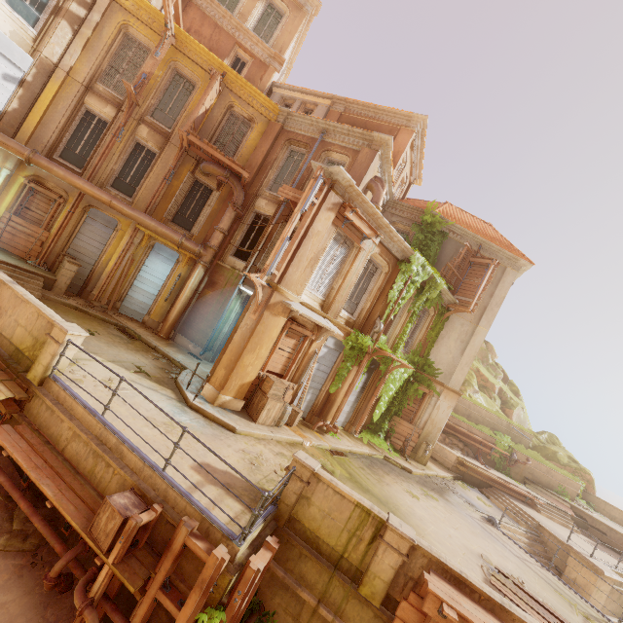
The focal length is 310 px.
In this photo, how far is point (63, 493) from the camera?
19.5 feet

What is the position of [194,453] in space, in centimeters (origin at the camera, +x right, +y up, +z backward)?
(-280, -338, -744)

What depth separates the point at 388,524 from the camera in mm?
6363

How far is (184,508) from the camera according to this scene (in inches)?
229

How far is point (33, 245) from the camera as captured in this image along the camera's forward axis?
13.6 meters

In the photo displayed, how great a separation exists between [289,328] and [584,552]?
17.7 meters

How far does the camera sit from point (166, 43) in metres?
13.9

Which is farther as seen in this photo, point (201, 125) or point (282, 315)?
point (201, 125)

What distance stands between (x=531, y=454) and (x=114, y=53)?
114 ft

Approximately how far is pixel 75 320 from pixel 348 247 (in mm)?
10960

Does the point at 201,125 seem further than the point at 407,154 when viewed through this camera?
No

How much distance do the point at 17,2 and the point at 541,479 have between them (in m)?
38.0

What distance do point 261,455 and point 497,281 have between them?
16.5 metres

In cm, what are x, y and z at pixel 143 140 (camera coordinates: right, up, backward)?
(-798, 812, -1480)

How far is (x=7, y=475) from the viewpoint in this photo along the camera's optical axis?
6652 millimetres

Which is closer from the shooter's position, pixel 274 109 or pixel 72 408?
pixel 72 408

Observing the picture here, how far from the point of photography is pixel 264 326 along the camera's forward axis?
1070 cm

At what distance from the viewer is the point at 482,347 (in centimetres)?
3594

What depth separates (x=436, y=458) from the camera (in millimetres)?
19969

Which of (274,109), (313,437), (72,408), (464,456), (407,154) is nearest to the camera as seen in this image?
(72,408)

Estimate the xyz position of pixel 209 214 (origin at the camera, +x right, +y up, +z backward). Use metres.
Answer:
(-5.22, 4.97, -15.99)

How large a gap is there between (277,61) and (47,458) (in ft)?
68.9

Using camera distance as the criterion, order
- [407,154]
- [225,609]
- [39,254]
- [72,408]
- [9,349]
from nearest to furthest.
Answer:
[225,609]
[72,408]
[9,349]
[39,254]
[407,154]
